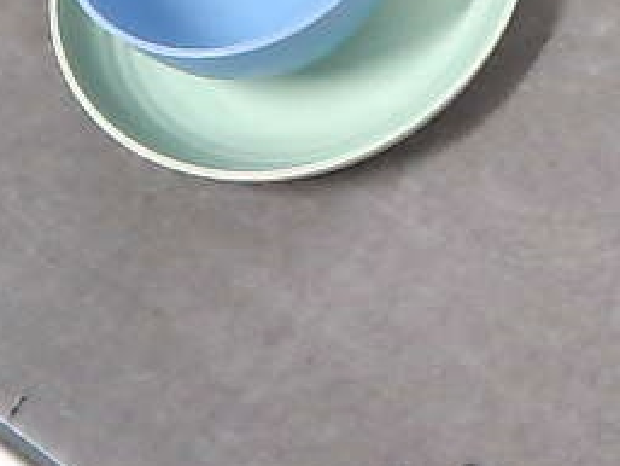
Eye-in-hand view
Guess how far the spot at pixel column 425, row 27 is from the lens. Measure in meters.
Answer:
0.433
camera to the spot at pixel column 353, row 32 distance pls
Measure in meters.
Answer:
0.412
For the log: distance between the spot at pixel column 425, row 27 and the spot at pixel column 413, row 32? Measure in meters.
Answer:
0.005
